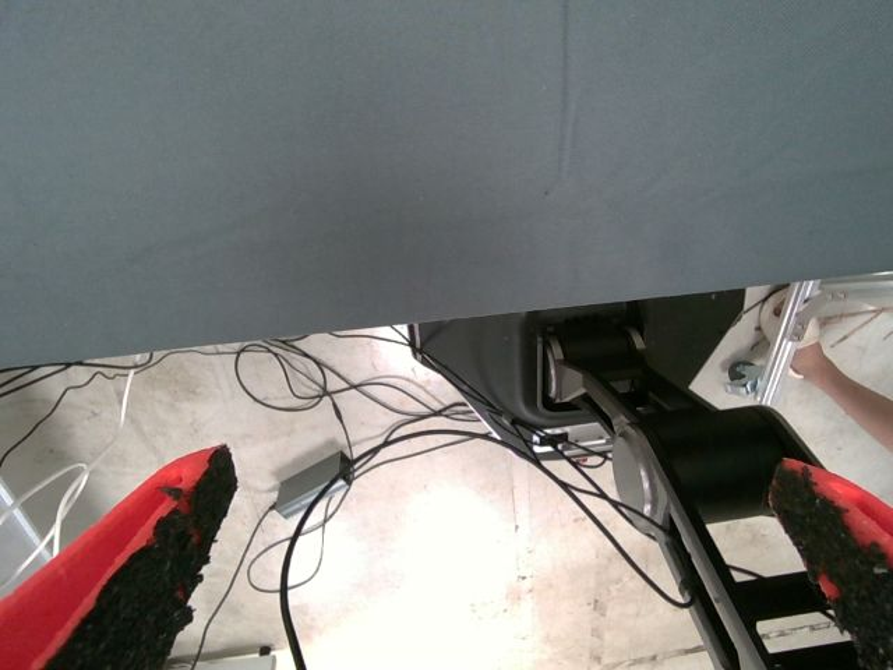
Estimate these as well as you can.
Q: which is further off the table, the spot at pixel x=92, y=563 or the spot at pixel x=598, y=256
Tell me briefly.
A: The spot at pixel x=92, y=563 is higher.
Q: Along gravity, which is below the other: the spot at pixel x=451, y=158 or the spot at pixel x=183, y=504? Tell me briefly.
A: The spot at pixel x=451, y=158 is lower.
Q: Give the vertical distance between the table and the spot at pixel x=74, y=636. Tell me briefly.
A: Its height is 22.9 centimetres.
